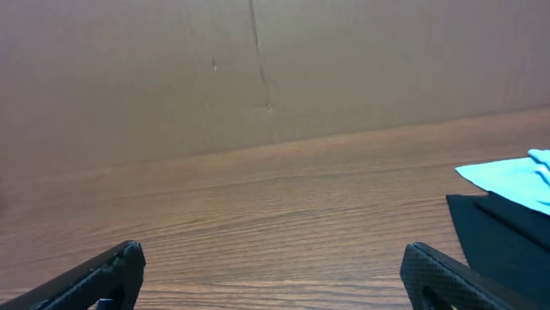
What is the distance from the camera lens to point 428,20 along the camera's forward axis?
1.706 ft

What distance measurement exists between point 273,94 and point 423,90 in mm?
310

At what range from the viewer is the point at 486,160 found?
42.6cm

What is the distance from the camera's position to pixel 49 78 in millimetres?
650

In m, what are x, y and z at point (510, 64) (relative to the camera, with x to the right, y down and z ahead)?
(0.461, -0.173, 0.535)

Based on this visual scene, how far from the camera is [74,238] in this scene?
0.464 meters

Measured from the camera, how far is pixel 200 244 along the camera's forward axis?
0.387 meters

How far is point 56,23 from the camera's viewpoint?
59.5 cm

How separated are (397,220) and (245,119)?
395mm

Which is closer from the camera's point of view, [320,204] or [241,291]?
[241,291]

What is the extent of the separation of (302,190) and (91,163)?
0.603 metres

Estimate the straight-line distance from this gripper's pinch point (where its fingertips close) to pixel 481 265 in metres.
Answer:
0.279

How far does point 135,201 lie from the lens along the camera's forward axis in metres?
0.534

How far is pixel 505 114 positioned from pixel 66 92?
3.171ft

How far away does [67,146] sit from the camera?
0.725 meters

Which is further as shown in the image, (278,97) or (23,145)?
(23,145)

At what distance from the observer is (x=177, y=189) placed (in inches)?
21.49

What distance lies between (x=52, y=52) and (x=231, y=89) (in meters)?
0.415

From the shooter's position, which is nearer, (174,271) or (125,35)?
(174,271)

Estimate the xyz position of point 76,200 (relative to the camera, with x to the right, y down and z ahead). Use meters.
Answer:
(-0.422, 0.100, 0.596)

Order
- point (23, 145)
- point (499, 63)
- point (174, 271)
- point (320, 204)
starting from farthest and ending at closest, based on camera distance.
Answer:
1. point (23, 145)
2. point (499, 63)
3. point (320, 204)
4. point (174, 271)

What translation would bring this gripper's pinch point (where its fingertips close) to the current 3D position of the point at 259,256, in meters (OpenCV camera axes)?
(-0.016, 0.092, 0.250)

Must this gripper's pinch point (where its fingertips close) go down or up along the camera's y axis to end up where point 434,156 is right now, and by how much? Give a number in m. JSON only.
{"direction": "up", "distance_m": 0.031}

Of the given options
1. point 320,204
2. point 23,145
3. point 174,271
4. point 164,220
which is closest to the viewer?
point 174,271

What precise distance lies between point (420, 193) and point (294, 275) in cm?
21.6

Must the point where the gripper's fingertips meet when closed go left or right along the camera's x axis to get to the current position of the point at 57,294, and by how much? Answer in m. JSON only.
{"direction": "left", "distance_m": 0.046}

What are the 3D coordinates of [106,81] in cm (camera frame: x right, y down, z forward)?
(-38.1, -16.7, 63.7)
